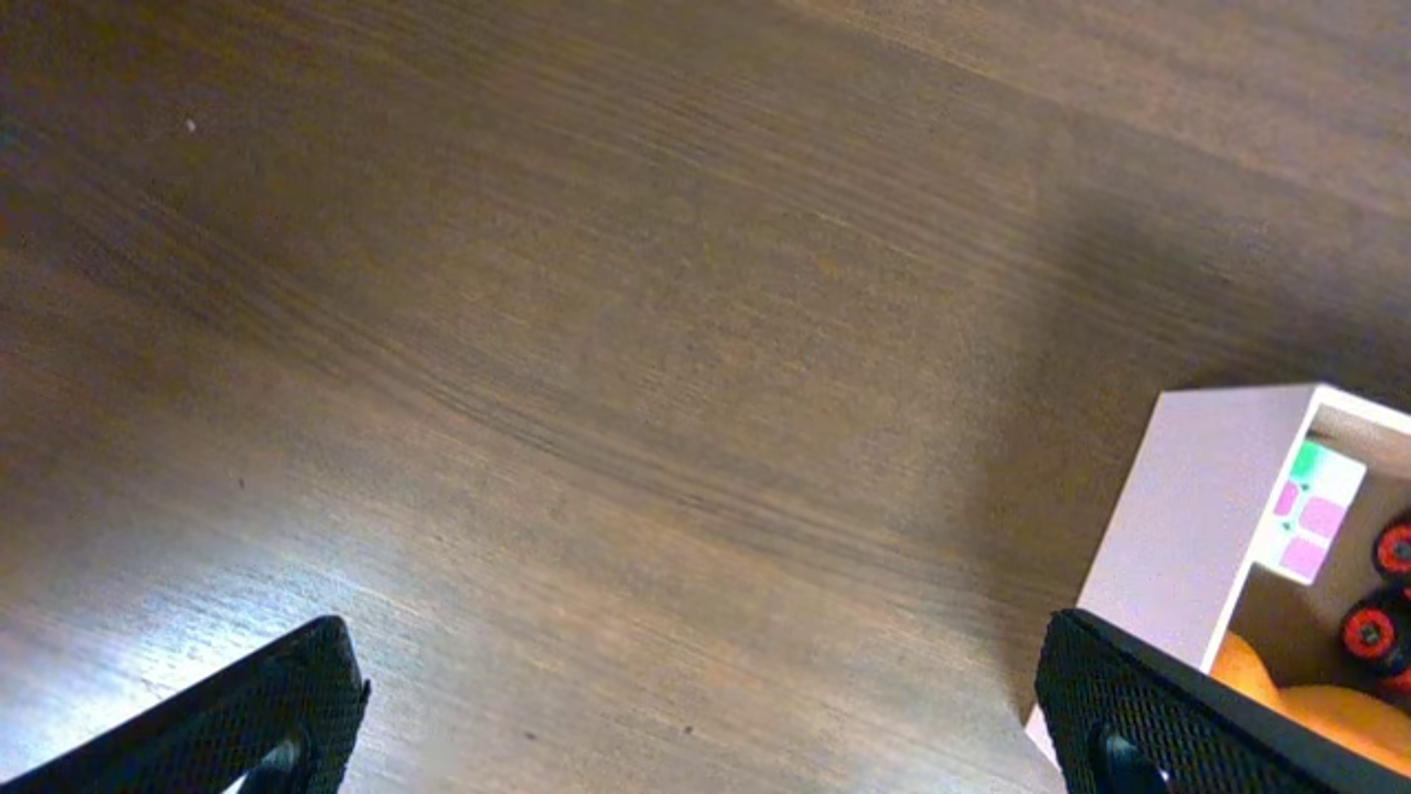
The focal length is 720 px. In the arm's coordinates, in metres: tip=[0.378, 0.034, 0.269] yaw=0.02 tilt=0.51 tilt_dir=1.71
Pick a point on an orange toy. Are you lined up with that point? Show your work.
Orange toy: at (1345, 715)
Where the gripper would land: (739, 492)
Gap right in the image ≈ 0.266 m
Gap up in the image ≈ -0.089 m
Image right, in the arm's axes = (cos(yaw), sin(yaw)) = (cos(0.02), sin(0.02)) = (1.000, 0.020)
Image up, in the arm's axes = (-sin(yaw), cos(yaw)) = (-0.020, 1.000)
Move = gap right · image right + gap up · image up = 0.266 · (1.000, 0.020) + (-0.089) · (-0.020, 1.000) = (0.268, -0.084) m
Target = tip + move = (0.378, 0.034) + (0.268, -0.084) = (0.646, -0.050) m
Length of the move = √(0.268² + (-0.084)²) = 0.281 m
Lined up (within 0.02 m)? 0.281 ≥ 0.02, so no
